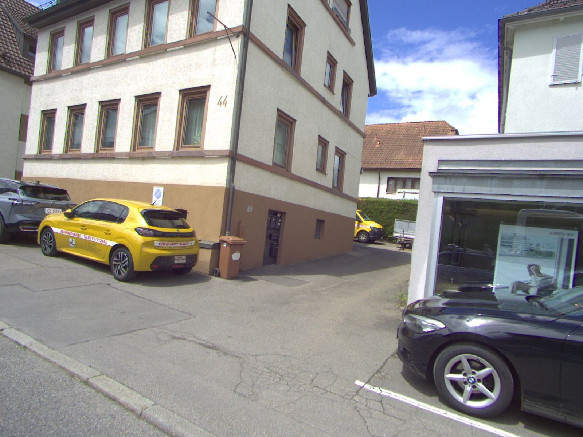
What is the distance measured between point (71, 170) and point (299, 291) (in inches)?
357

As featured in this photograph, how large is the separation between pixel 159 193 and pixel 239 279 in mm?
3352

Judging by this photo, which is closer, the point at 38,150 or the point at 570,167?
the point at 570,167

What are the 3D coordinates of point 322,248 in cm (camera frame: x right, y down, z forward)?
(114, 110, 1344)

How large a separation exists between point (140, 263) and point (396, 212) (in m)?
19.3

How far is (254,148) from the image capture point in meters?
9.41

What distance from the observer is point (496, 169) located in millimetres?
5815

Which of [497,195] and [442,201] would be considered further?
[442,201]

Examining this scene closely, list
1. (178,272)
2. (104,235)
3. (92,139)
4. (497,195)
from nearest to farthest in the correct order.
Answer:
(497,195) → (104,235) → (178,272) → (92,139)

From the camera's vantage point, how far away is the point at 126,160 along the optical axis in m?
10.4

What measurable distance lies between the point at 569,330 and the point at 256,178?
7.50m

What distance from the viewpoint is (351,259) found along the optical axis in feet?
45.9

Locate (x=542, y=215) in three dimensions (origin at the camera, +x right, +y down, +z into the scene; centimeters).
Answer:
(691, -7, 1020)

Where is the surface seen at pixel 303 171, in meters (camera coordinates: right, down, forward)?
(0.38, -1.46, 11.73)

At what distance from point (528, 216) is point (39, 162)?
16226 millimetres

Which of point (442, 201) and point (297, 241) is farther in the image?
point (297, 241)

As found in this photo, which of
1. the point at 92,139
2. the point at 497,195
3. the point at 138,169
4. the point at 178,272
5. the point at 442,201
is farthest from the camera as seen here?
the point at 92,139

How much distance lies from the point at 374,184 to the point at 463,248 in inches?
734

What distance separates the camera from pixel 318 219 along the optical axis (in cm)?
1293

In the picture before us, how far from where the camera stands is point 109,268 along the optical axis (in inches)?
291

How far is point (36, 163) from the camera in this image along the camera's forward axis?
1306 cm

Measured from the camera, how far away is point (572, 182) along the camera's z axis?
4751 mm

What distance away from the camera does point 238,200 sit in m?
8.90
